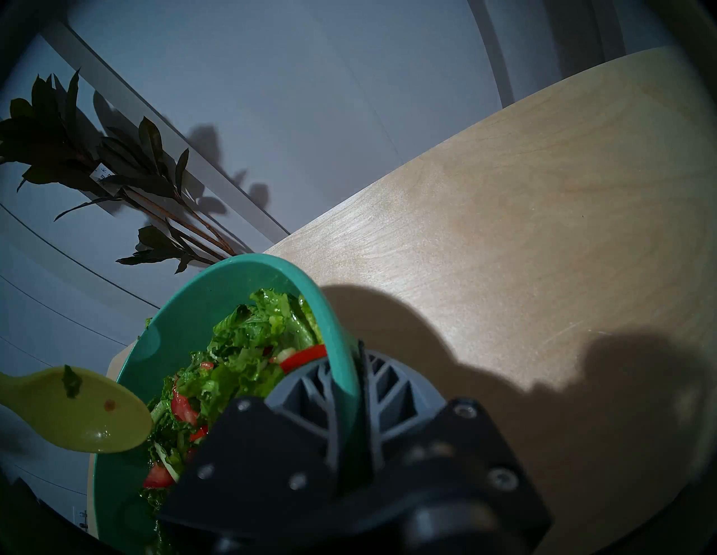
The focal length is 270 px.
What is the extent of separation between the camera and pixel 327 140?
1.290 m

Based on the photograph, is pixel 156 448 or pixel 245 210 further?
pixel 245 210

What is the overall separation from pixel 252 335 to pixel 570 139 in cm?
25.6

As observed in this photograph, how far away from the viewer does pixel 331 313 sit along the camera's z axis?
0.350 ft

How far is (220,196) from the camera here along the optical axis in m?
1.242

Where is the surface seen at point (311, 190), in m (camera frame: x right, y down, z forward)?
(-0.240, -0.486, 1.494)

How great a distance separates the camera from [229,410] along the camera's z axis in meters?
0.075

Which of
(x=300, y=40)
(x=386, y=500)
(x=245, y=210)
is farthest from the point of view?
(x=245, y=210)

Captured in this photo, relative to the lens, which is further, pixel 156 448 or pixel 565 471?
pixel 156 448

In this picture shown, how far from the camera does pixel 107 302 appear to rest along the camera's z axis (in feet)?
5.508

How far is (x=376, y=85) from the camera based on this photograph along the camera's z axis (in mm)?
1033

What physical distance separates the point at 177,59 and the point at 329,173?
2.827 feet

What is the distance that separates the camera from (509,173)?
0.185m

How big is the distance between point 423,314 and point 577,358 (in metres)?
0.083

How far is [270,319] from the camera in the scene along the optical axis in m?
0.147

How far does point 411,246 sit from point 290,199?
1.443 meters

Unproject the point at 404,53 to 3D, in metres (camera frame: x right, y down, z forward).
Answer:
(0.185, -0.849, 0.919)
